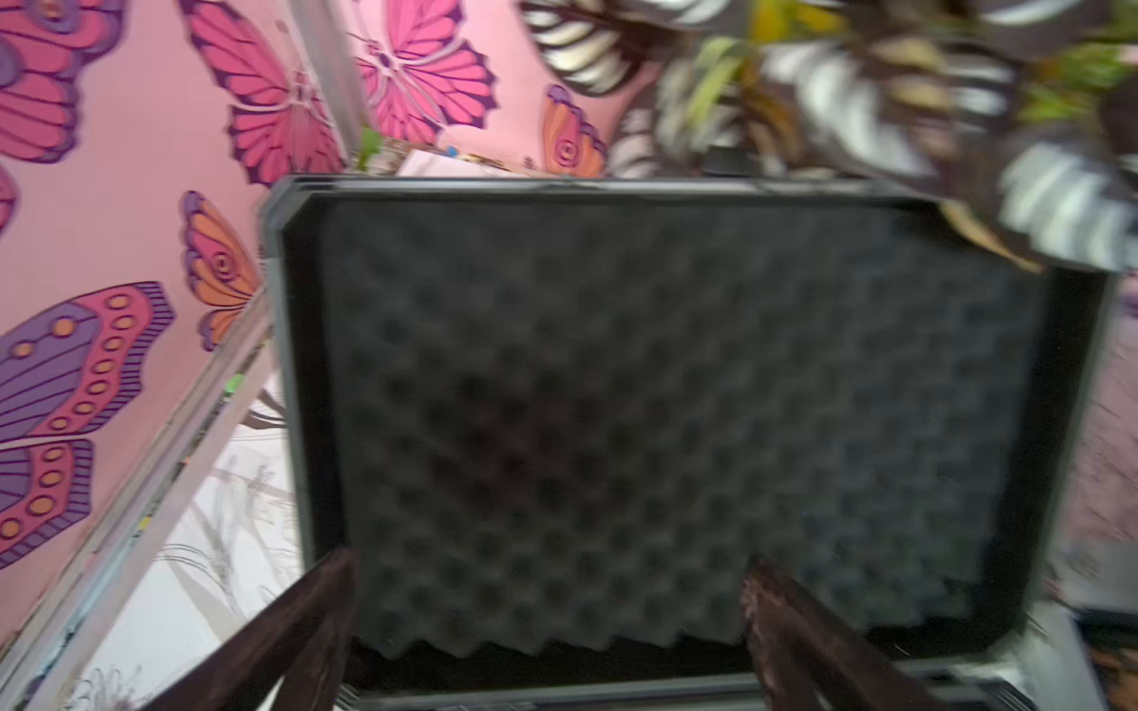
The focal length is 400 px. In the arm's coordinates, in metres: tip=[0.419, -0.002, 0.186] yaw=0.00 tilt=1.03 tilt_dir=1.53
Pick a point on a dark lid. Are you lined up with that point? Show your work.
Dark lid: at (676, 400)
Going straight down, the gripper lands at: (536, 594)
Gap right in the image ≈ 0.059 m
Gap up in the image ≈ 0.067 m
Image right, in the arm's axes = (cos(yaw), sin(yaw)) = (cos(0.00), sin(0.00)) = (1.000, 0.000)
Image up, in the arm's axes = (-sin(yaw), cos(yaw)) = (0.000, 1.000)
Move = gap right * image right + gap up * image up = 0.059 * (1.000, 0.000) + 0.067 * (0.000, 1.000) = (0.059, 0.067) m
New position = tip + move = (0.419, -0.002) + (0.059, 0.067) = (0.478, 0.065) m
Length of the move = sqrt(0.059^2 + 0.067^2) = 0.089 m
Lined up (within 0.02 m)? 0.089 >= 0.02, so no
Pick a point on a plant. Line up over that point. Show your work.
Plant: at (863, 92)
Going straight down, the gripper lands at: (536, 594)
Gap right in the image ≈ 0.101 m
Gap up in the image ≈ 0.128 m
Image right, in the arm's axes = (cos(yaw), sin(yaw)) = (cos(0.00), sin(0.00)) = (1.000, 0.000)
Image up, in the arm's axes = (-sin(yaw), cos(yaw)) = (0.000, 1.000)
Move = gap right * image right + gap up * image up = 0.101 * (1.000, 0.000) + 0.128 * (0.000, 1.000) = (0.101, 0.128) m
New position = tip + move = (0.419, -0.002) + (0.101, 0.128) = (0.520, 0.126) m
Length of the move = sqrt(0.101^2 + 0.128^2) = 0.163 m
Lined up before the move (within 0.02 m)? 0.163 >= 0.02, so no
